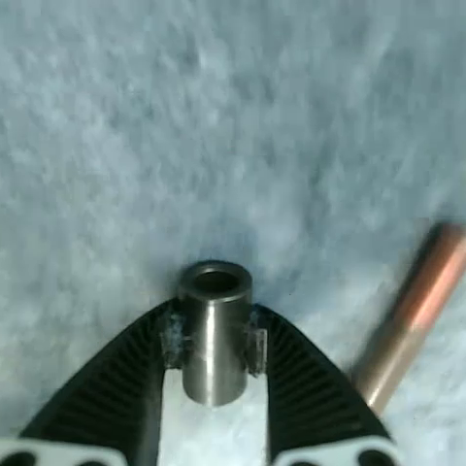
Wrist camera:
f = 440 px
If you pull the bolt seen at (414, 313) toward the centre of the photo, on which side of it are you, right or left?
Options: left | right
left
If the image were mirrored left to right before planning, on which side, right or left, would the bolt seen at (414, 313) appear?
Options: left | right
left
